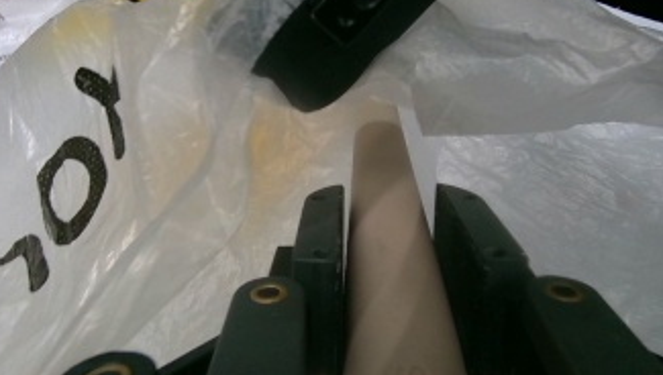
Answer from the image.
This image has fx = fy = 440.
So how far is the point at 400,251 from the tan wooden handle @ 392,290? (in inches)
~0.3 inches
So how far is the point at 337,276 from the point at 260,292? (in inches)
~0.5 inches
So how far is the point at 394,351 from the point at 286,318? (in inches)
~0.6 inches
So how far is the point at 172,298 from the point at 661,268? (in inches)
~7.8 inches
Determine whether the tan wooden handle @ 392,290 is positioned at a distance of less than 1 inch from the camera. Write 1 for yes and 0 for no.
0
Find the depth of the point at 260,292. (in inches)
~2.7 inches
